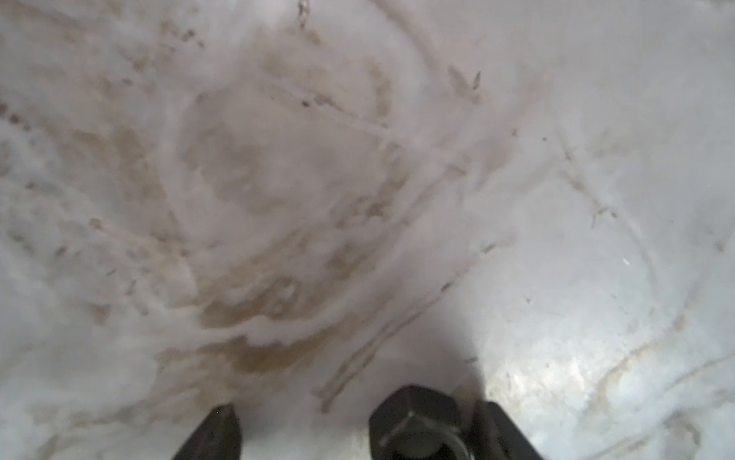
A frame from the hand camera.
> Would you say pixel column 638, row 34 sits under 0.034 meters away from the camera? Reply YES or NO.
NO
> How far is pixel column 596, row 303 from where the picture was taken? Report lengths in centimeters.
9.6 centimeters
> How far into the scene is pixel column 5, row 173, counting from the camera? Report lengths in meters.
0.088 meters
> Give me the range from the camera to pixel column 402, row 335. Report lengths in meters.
0.098 meters
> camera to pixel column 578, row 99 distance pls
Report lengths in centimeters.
8.5 centimeters
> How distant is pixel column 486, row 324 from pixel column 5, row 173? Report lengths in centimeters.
11.0 centimeters
